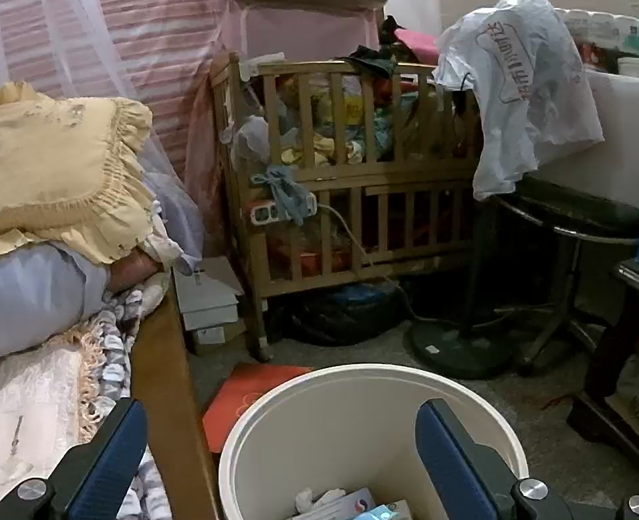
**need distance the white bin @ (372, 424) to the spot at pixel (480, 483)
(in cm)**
38.9 centimeters

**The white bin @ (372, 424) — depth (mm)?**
444 millimeters

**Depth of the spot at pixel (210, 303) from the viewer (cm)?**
116.1 centimeters

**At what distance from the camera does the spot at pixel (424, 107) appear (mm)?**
1123 millimeters

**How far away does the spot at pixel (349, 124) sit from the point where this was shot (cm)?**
106.5 centimeters

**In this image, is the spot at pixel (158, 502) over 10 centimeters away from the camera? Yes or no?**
Yes

